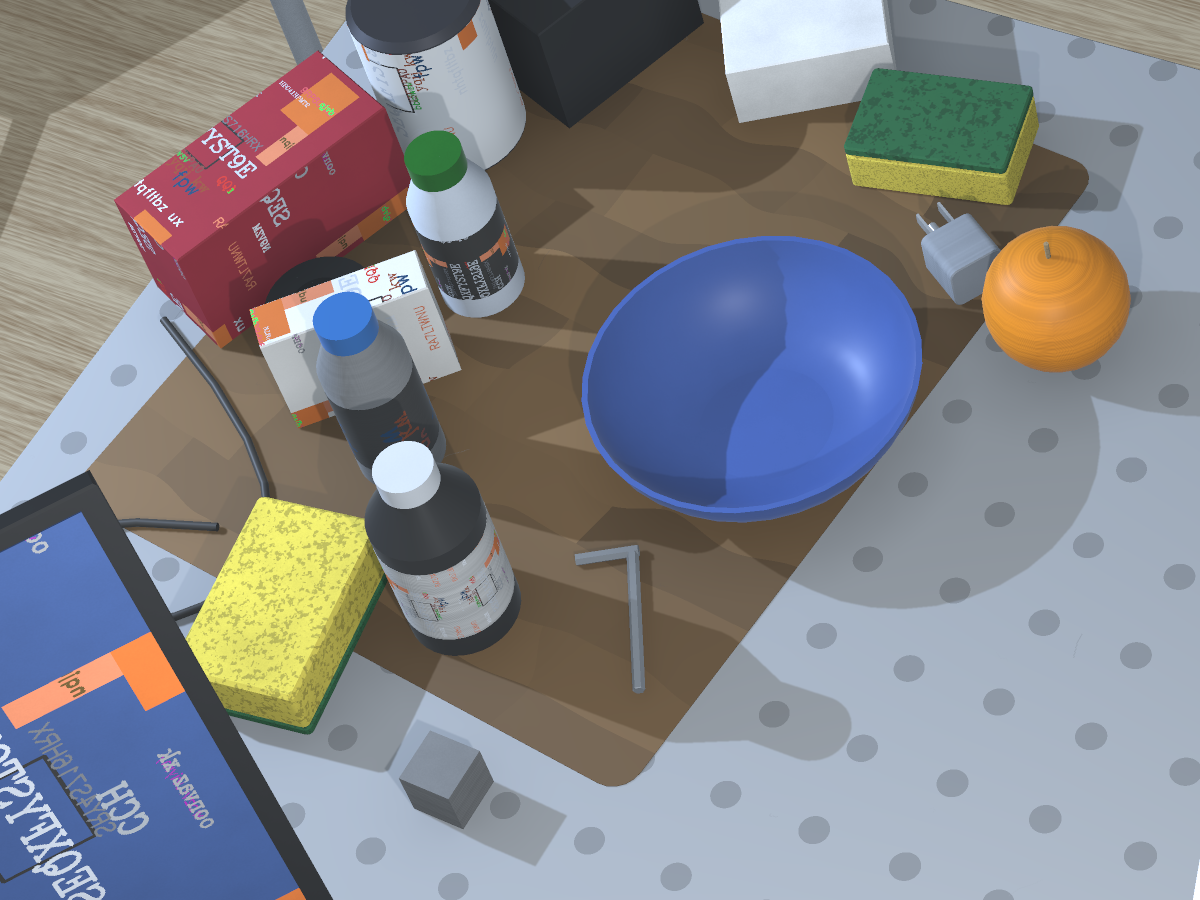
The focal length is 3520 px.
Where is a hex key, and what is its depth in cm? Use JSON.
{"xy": [633, 603], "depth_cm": 171.7}
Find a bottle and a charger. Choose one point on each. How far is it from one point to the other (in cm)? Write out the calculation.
Bottle: pixel (440, 551), depth ≈ 166.0 cm
Charger: pixel (958, 255), depth ≈ 177.2 cm
Difference across the image ≈ 29.4 cm
Depth difference = 177.2 - 166.0 = 11.2 cm
Total distance = √(difference across the image² + depth difference²) = √(29.4² + 11.2²) = 31.5 cm
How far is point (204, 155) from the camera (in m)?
1.858
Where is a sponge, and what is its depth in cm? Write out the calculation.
Location: (942, 136)
Opposite edges: (852, 124), (1031, 147)
Span in the image = √((1031 - 852)² + (147 - 124)²) = 180 px
Actual span ≈ 9.4 cm
Distance = focal length · actual span / span in the image = 3520 · 9.4 / 180 = 183.8 cm
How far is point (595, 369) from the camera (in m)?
1.757
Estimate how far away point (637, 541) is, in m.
1.745
